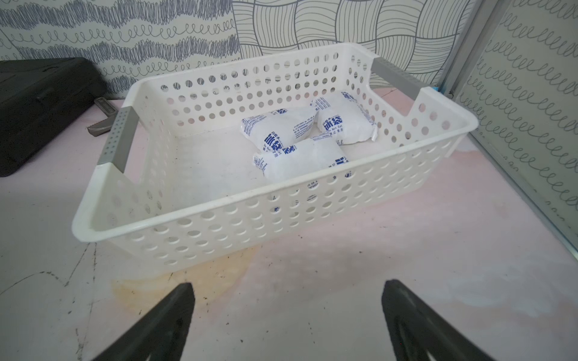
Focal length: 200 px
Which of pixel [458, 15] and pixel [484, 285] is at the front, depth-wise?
pixel [484, 285]
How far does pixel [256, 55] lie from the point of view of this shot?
374 mm
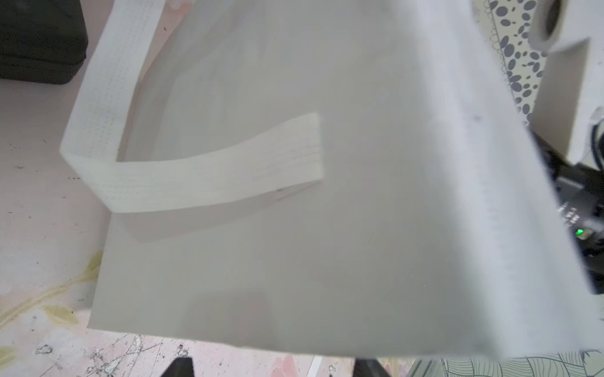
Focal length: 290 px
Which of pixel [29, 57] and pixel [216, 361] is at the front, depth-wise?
pixel [29, 57]
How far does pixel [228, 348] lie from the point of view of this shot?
302 mm
